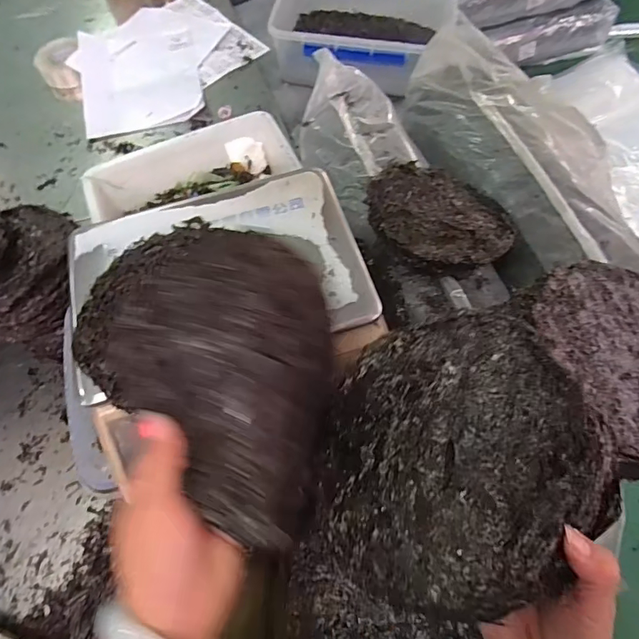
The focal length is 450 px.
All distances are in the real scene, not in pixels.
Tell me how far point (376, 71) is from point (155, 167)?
0.555 metres

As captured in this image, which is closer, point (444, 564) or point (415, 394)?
point (444, 564)

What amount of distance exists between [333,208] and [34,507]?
61.5 cm

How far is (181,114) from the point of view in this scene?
101.6 cm

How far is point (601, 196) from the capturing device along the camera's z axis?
1.196m

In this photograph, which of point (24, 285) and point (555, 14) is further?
point (555, 14)

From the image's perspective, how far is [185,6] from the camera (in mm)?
1184

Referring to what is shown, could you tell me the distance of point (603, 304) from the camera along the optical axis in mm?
457

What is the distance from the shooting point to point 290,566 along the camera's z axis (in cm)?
47.2

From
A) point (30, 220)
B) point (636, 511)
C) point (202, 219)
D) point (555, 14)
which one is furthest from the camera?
point (555, 14)

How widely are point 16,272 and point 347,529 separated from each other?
0.612 meters

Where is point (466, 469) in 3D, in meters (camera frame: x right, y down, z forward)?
(0.097, 0.099, 0.300)

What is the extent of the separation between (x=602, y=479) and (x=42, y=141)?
1177 millimetres

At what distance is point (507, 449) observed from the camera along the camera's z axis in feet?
0.962

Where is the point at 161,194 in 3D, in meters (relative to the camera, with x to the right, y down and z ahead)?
(-0.303, -0.241, 0.875)

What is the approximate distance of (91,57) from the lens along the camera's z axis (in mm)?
1087

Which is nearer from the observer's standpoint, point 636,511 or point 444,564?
point 444,564

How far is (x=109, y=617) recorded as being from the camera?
0.251 meters

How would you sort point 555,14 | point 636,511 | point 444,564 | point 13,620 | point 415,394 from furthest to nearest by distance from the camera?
point 555,14, point 636,511, point 13,620, point 415,394, point 444,564

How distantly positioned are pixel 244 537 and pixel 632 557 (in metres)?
1.371

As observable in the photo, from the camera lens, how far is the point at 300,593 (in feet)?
1.499

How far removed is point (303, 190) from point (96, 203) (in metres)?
0.441

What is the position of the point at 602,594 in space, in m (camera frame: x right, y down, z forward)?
(0.160, 0.155, 0.256)
